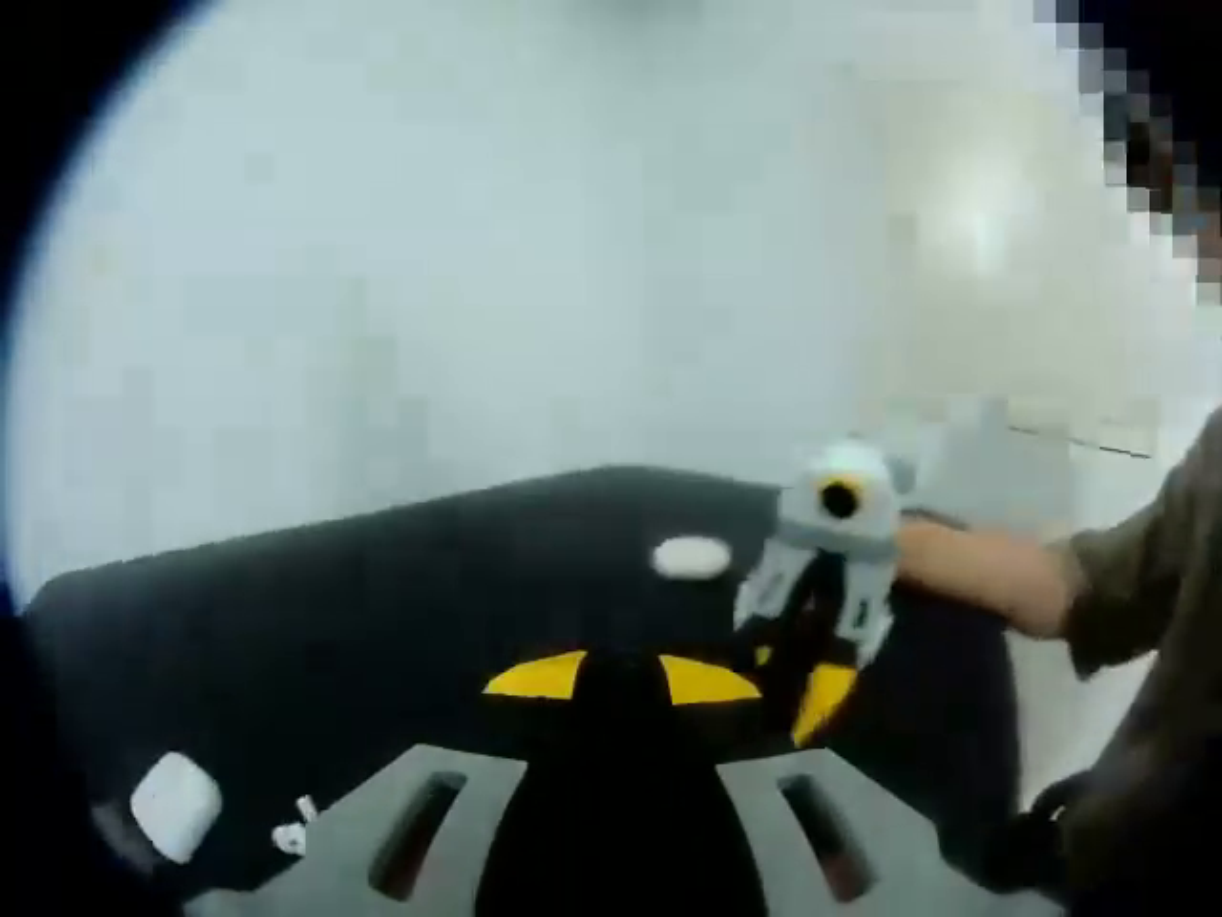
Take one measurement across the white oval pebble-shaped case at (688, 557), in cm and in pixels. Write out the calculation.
Physical size ≈ 6.9 cm
Endpoints: (652, 557), (732, 557)
Apparent size = 732 - 652 = 80 px
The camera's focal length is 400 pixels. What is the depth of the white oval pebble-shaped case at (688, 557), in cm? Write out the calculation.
Distance = focal length · physical size / apparent size = 400 · 6.9 / 80 = 34.5 cm
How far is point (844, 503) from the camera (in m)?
0.208
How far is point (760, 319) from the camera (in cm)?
65.2
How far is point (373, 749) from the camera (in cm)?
12.7
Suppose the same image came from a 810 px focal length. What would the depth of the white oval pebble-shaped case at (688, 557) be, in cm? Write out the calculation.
Distance = focal length · physical size / apparent size = 810 · 6.9 / 80 = 69.9 cm
